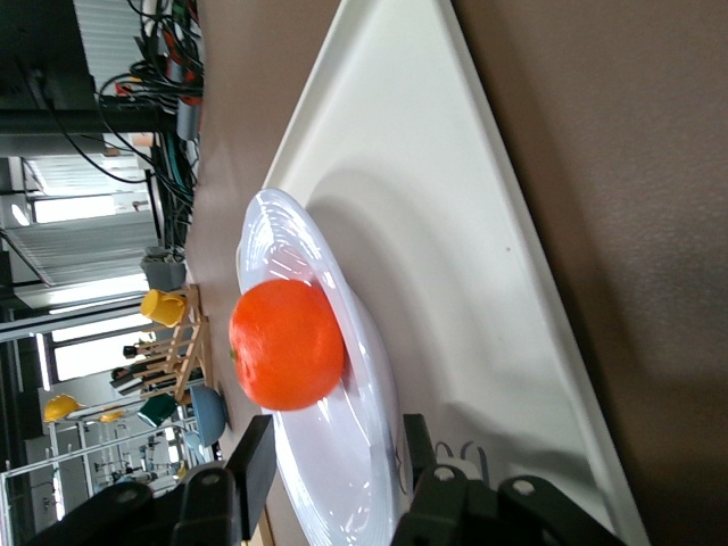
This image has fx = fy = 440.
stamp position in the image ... Not in view
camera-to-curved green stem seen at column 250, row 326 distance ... Not in view
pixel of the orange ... column 287, row 345
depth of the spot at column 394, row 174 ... 18.5 cm
